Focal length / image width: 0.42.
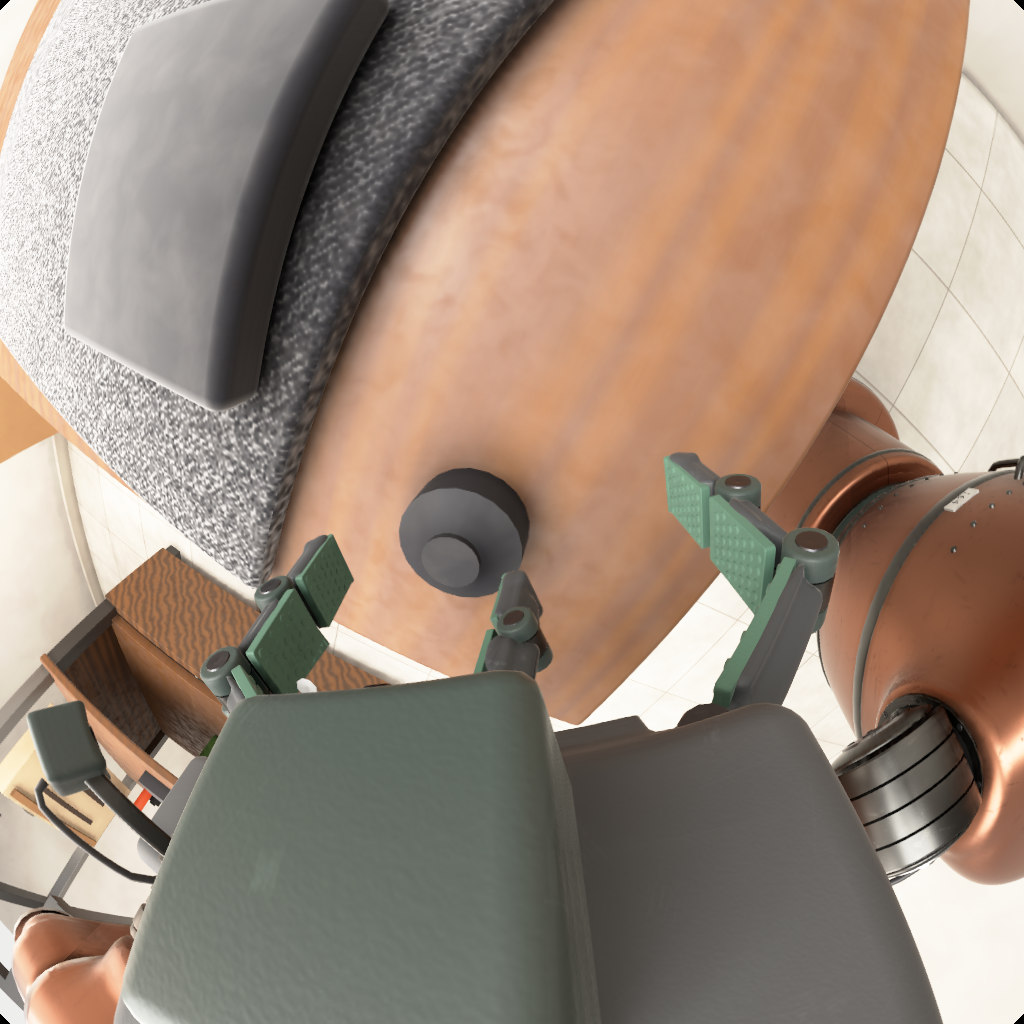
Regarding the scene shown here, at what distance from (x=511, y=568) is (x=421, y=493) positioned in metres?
0.080

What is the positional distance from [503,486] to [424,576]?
8.9cm

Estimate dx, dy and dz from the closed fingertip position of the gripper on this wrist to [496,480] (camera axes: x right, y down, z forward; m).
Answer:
(-0.005, -0.026, 0.129)

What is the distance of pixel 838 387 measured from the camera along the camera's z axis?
0.227m

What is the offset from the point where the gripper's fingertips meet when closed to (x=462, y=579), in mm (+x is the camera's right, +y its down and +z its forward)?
(-28, 41, 113)

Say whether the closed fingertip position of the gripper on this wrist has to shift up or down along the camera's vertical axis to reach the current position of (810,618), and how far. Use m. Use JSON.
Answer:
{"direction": "down", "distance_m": 0.020}

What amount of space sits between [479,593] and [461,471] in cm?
9.0

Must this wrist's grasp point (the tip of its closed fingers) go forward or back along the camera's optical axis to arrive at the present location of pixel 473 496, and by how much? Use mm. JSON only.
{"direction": "forward", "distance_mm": 104}

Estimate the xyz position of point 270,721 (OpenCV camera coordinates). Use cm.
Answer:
(-2.1, 1.9, 3.1)

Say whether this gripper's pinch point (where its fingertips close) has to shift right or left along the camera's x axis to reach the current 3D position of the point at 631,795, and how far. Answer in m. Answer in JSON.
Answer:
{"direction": "right", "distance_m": 0.018}

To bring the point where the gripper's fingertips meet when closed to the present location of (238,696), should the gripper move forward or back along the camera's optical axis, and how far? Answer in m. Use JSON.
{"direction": "back", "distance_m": 0.082}

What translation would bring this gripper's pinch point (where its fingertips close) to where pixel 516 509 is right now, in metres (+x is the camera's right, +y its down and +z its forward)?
(0.008, -0.006, 0.124)

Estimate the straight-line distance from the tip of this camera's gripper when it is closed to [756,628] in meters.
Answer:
0.113

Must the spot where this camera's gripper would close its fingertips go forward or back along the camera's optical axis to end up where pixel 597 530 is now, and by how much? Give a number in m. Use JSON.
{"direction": "forward", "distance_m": 0.140}

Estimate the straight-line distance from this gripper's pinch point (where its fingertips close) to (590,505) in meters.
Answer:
0.145

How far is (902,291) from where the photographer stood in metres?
0.670

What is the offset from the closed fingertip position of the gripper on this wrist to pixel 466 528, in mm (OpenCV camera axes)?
(-24, 7, 104)

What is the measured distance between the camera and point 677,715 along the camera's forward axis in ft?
4.784

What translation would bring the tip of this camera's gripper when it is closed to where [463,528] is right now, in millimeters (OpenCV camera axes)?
(-26, 7, 104)

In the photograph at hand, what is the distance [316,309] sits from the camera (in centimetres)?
23.4
